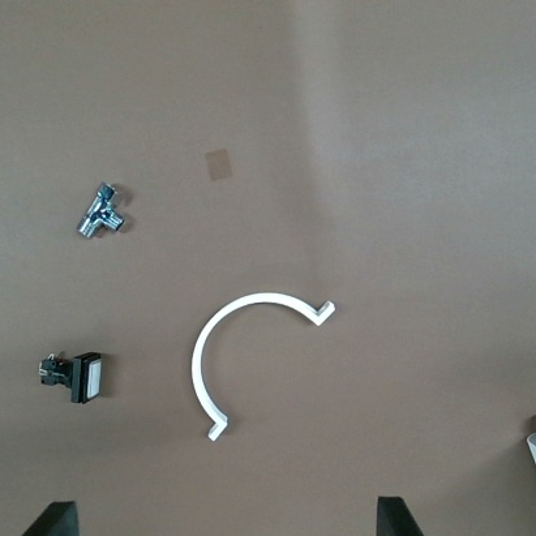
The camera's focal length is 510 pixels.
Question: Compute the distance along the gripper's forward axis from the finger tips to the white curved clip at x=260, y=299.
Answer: 393 mm more.

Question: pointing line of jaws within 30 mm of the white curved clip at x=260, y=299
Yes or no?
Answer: No

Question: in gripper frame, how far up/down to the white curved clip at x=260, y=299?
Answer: Go 49 mm up.

